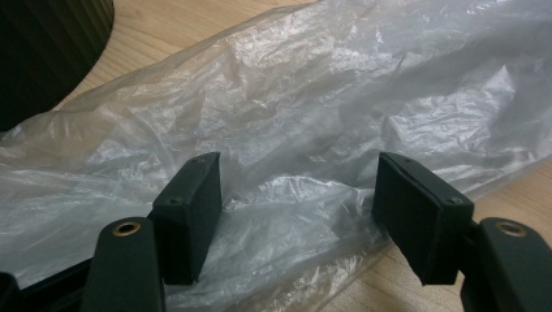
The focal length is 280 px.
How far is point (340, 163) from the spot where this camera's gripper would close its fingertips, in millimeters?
19

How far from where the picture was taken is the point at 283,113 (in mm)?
122

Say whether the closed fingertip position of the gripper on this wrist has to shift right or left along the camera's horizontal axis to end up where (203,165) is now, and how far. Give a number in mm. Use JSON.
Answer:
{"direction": "left", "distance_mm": 29}

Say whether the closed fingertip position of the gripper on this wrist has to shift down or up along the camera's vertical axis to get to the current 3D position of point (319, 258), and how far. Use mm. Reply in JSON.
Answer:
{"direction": "down", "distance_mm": 30}

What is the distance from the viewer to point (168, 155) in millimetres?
116

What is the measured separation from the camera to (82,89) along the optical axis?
14.1cm

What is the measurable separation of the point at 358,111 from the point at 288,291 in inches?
3.05

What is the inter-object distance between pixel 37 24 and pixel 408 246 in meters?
0.167

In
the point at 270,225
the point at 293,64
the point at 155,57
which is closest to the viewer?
the point at 270,225

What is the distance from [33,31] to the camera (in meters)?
0.122

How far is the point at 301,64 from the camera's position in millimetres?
125

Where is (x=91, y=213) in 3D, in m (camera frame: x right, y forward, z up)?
(-0.069, 0.105, -0.022)

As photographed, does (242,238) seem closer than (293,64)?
Yes

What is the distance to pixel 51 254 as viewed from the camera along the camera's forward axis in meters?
0.099

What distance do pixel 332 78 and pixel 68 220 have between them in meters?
0.118

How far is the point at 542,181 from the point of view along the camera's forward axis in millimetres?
123

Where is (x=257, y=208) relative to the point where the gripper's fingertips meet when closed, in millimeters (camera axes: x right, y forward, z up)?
(-16, -4, -14)

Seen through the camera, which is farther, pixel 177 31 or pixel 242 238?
pixel 177 31

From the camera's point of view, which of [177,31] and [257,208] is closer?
[257,208]

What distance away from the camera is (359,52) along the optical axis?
125 mm

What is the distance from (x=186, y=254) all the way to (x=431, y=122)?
0.111 m

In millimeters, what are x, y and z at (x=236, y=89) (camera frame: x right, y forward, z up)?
(-17, 124, 29)

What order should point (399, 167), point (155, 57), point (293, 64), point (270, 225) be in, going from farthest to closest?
point (155, 57) → point (293, 64) → point (270, 225) → point (399, 167)

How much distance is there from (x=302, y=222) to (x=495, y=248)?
6.2cm

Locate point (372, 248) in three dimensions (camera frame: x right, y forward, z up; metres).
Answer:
(0.036, 0.103, -0.034)

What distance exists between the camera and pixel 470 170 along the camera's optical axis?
0.115 metres
